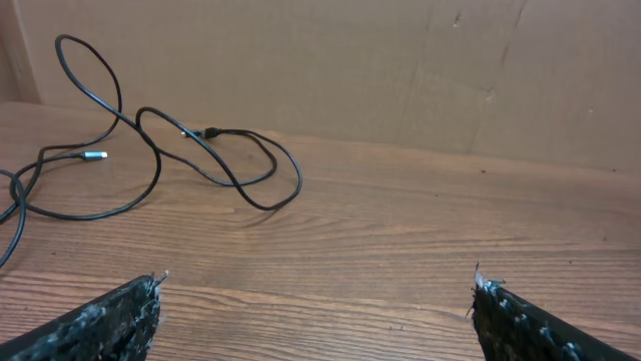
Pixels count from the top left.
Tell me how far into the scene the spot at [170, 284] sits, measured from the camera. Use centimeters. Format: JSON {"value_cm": 29.1}
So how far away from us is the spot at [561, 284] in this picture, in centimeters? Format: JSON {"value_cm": 35.1}
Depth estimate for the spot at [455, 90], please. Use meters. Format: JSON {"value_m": 0.581}
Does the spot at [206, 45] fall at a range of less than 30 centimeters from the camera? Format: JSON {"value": false}
